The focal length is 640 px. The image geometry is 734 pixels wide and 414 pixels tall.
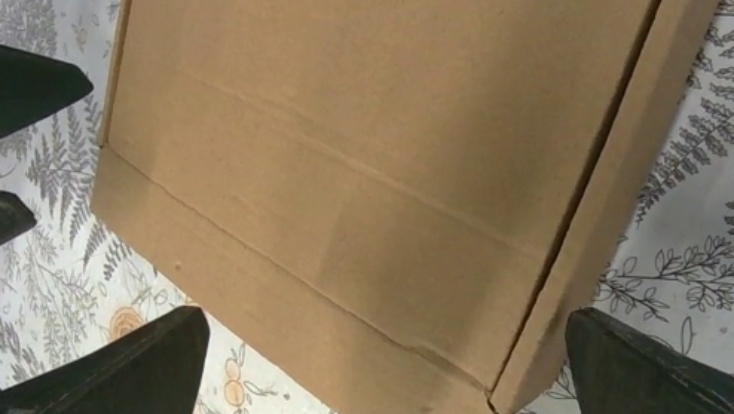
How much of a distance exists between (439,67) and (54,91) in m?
0.19

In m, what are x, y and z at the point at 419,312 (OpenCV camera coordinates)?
(0.014, 0.027, 0.165)

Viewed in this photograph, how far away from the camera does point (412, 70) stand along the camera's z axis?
0.547ft

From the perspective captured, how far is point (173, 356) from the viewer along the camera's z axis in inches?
5.07

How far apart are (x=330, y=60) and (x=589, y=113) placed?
78 mm

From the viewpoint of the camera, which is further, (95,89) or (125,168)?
(95,89)

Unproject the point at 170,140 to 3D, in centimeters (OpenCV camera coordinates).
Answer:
(-7.0, -2.4, 23.5)

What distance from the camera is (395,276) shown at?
0.17 metres

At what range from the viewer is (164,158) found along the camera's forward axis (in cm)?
23.8

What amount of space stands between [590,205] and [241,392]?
0.587 feet

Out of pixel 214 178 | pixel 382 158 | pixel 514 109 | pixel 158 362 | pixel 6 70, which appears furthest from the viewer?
pixel 6 70

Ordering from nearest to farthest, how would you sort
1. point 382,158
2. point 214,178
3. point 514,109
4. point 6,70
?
point 514,109 → point 382,158 → point 214,178 → point 6,70

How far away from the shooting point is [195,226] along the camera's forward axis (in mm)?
225

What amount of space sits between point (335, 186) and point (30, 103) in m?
0.17

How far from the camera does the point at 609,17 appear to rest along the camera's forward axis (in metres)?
0.13

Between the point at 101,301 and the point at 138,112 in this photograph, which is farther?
the point at 101,301

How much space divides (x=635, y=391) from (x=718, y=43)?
0.09 meters

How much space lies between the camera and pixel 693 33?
5.42 inches

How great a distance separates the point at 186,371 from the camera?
137mm

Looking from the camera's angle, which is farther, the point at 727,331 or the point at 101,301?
the point at 101,301

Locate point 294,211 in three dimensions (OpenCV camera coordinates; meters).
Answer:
(-0.021, 0.002, 0.194)

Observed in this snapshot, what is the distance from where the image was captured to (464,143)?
0.16 meters

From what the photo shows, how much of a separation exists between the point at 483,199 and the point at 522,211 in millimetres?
10
